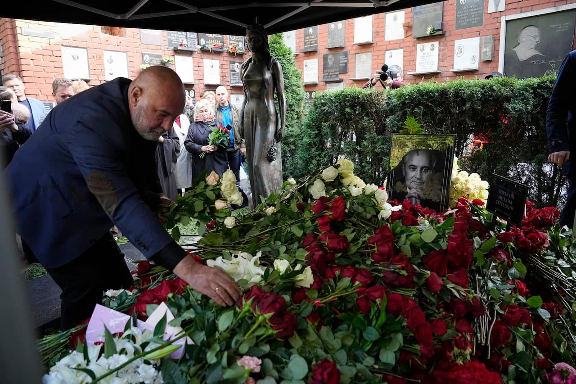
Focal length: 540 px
- what is distance of the surface at (522, 132) to the camera
Roughly is fine.
- 14 feet
- what is distance of the green hedge at (438, 114) to the camera
Roughly is fine.
- 15 feet
- what is distance of the bronze statue of woman at (263, 116) to the camera
Roughly is fine.
- 15 feet
